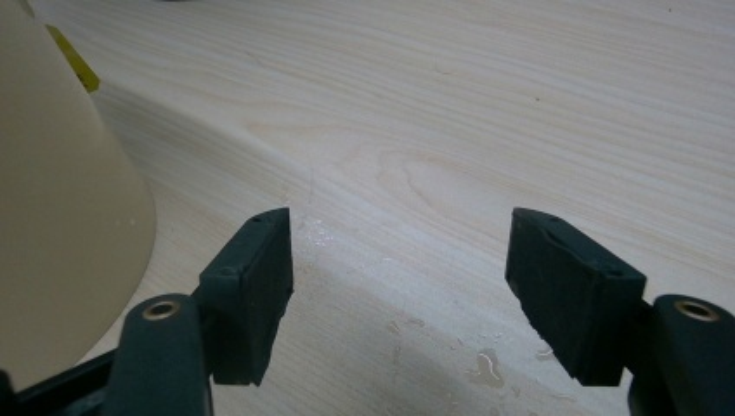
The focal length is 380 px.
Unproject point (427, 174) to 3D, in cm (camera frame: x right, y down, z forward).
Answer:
(2.9, -1.6, 18.4)

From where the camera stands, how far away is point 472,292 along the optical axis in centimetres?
14.7

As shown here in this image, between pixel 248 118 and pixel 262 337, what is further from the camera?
pixel 248 118

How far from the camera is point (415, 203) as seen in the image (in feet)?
0.567

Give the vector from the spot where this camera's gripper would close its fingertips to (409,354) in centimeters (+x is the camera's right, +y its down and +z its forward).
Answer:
(0.6, 4.5, 2.0)

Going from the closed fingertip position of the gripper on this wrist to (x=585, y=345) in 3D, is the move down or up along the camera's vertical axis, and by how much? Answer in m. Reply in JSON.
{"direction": "down", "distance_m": 0.020}

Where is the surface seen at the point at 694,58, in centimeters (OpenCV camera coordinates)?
(21.6, -9.9, 24.7)

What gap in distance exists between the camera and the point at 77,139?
125 millimetres

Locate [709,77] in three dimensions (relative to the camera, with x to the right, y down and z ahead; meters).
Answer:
(0.214, -0.081, 0.234)

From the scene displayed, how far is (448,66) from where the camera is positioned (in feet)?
0.788

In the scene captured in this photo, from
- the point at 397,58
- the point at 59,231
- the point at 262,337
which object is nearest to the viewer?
the point at 262,337

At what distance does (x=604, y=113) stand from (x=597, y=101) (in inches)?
0.45

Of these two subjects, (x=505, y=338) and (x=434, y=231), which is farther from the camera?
(x=434, y=231)

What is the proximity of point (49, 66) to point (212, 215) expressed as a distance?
0.256 feet

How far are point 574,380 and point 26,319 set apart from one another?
17.7 cm

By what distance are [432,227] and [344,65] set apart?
0.437 feet

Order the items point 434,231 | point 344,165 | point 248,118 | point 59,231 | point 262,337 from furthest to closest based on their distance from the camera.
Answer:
point 248,118
point 344,165
point 434,231
point 59,231
point 262,337

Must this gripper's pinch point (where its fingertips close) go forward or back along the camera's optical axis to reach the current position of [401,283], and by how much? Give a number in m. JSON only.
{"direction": "forward", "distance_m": 0.037}

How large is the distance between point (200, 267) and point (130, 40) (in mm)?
201

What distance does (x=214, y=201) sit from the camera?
0.570 ft

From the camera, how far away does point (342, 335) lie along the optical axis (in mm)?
136

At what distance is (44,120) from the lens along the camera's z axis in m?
0.112

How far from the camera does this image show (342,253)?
157 millimetres

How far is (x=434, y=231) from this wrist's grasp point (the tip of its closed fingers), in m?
0.055

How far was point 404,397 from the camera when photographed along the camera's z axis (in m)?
0.124

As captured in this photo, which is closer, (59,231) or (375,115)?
(59,231)

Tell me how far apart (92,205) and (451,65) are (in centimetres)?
20.7
